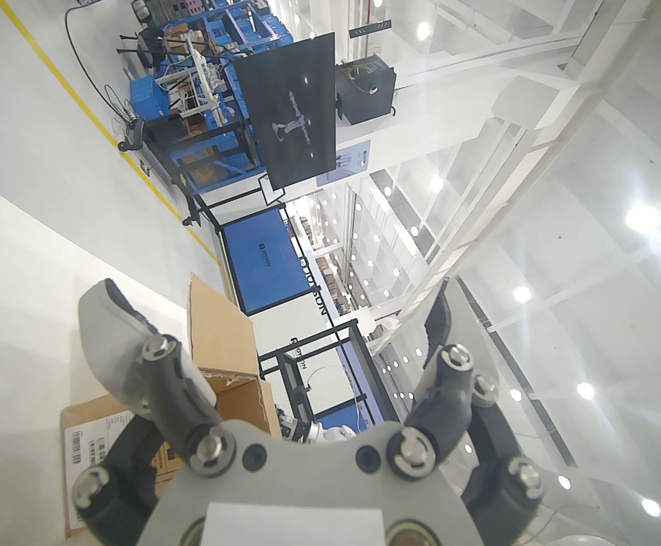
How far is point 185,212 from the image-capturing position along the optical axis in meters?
2.90

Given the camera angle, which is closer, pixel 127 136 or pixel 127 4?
pixel 127 136

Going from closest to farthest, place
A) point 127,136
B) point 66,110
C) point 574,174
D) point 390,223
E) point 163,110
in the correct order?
point 66,110, point 127,136, point 163,110, point 574,174, point 390,223

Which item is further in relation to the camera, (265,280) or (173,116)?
(265,280)

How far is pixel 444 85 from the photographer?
11.209 feet

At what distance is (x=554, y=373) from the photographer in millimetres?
4653

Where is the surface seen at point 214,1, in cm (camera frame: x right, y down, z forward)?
(-196.4, -463.6, 408.1)

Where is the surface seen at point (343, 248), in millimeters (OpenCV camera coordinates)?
(311, -588, 6459)

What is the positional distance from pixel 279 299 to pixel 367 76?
2930 millimetres

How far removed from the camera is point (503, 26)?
3.25 meters

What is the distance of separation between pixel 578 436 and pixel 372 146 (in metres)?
5.87

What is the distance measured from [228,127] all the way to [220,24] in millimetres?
3234

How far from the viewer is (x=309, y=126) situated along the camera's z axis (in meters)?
2.60

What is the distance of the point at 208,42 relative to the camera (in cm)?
344.9

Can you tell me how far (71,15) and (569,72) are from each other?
517.0 cm

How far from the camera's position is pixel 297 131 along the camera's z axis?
259.3 centimetres

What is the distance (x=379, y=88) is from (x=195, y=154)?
2.32 metres

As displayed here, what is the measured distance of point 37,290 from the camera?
11.14 inches

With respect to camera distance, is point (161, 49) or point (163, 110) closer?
point (163, 110)

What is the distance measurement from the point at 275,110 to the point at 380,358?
6.06m

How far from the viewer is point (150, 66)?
3020 millimetres

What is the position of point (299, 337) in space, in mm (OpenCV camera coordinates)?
(-387, 794, 3269)

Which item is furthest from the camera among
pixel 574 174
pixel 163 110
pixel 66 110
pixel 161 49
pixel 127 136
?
pixel 574 174
